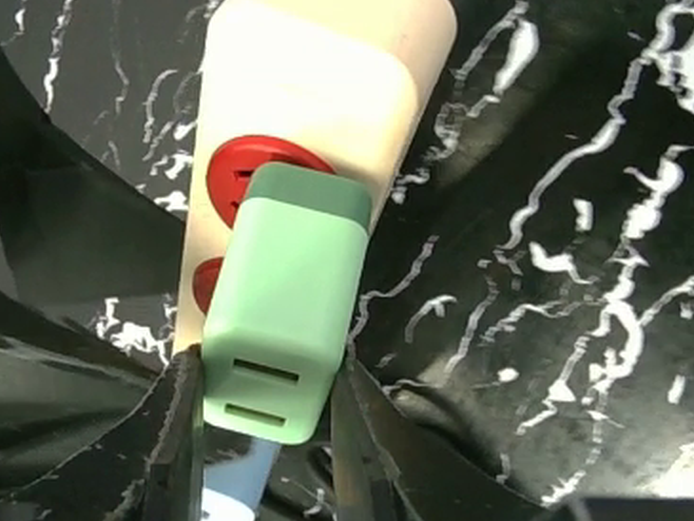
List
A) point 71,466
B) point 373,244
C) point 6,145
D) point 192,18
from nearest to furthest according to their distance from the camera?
point 71,466 < point 6,145 < point 373,244 < point 192,18

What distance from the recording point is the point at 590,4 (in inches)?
10.70

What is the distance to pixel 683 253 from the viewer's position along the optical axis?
265 mm

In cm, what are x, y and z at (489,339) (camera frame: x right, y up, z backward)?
(5.6, -3.1, -30.0)

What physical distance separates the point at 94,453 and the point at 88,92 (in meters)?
0.34

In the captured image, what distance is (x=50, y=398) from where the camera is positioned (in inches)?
6.48

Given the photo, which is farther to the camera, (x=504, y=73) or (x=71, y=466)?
(x=504, y=73)

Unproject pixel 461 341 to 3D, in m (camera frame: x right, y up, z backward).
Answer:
(0.045, -0.033, -0.306)

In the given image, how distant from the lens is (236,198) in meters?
0.17

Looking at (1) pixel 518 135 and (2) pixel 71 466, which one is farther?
(1) pixel 518 135

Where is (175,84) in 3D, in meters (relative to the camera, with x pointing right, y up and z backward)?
(-0.085, 0.087, -0.363)

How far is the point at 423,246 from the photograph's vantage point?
310mm

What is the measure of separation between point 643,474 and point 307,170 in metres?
0.19

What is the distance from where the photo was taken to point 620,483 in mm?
282

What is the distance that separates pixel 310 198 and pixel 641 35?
0.17 meters

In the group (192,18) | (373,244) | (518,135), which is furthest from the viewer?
(192,18)

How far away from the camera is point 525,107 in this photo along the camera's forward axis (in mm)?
285

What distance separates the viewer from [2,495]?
0.562 feet

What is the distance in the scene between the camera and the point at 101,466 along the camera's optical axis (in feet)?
0.28

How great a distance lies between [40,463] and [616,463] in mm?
207

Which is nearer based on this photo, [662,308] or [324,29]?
[324,29]

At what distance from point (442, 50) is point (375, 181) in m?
0.03

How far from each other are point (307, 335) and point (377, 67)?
0.171ft
